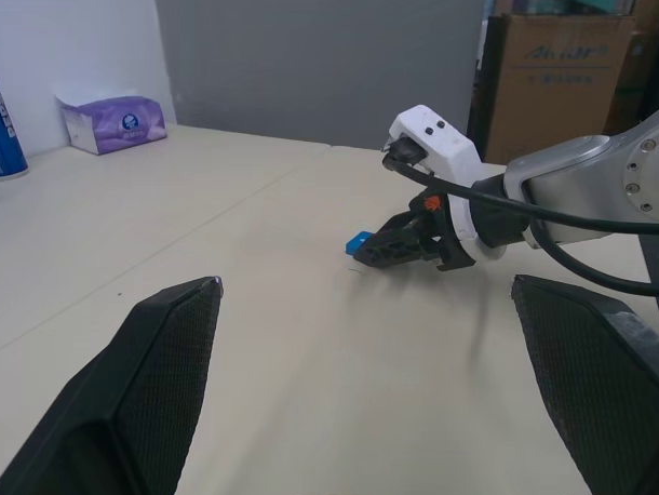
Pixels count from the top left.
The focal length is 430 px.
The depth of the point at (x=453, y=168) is 26.9 cm.
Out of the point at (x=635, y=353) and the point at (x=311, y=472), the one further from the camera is the point at (x=311, y=472).
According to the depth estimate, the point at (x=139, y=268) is 38.3 cm from the camera.
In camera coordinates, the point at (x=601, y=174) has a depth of 22.7 cm.
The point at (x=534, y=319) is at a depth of 9.2 cm.
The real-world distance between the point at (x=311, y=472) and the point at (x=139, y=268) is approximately 25.4 cm.
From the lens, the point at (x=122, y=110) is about 73.1 cm away.
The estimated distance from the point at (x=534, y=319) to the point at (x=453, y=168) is 19.2 cm.
